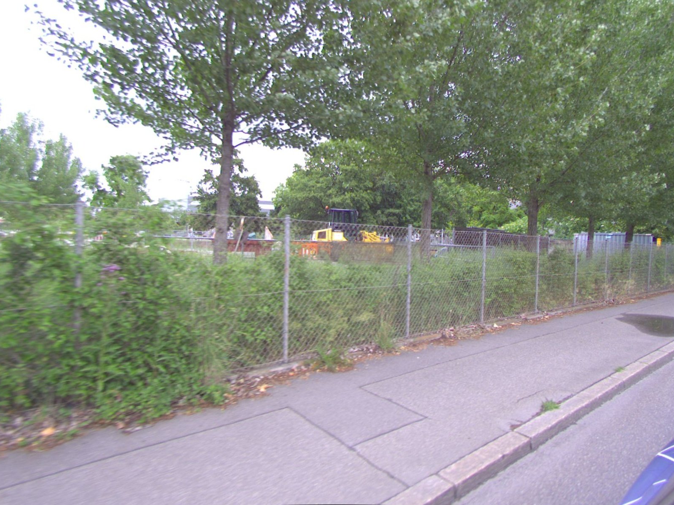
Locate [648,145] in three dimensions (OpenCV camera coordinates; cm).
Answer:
(865, -287, 1163)

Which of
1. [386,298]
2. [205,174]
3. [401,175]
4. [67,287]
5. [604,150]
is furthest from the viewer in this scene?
[205,174]

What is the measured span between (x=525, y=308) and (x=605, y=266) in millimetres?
4603

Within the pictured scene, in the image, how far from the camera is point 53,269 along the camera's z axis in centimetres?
327

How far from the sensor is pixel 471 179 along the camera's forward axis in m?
8.76

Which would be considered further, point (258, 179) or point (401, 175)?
point (258, 179)

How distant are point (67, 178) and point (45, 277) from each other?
35.6 meters

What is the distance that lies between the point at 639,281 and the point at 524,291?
7246 millimetres

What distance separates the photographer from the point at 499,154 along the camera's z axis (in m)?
8.19

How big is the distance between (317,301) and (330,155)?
281 cm

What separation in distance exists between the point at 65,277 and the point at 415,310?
17.1 ft

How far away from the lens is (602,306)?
32.9 ft

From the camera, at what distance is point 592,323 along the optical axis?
25.6 ft

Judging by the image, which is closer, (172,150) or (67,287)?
(67,287)

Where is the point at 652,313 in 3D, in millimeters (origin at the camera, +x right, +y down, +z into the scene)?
(6951, 1285, 9247)

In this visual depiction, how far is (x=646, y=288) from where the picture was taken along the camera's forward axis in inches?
513

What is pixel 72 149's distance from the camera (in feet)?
127

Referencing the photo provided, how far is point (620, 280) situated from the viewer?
11.9 meters

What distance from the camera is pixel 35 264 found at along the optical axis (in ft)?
10.9

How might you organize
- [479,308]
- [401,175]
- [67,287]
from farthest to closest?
[401,175] → [479,308] → [67,287]

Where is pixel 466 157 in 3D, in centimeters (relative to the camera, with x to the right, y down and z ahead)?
(271, -191, 874)

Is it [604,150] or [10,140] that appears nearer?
[604,150]

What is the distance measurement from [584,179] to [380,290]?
27.8ft
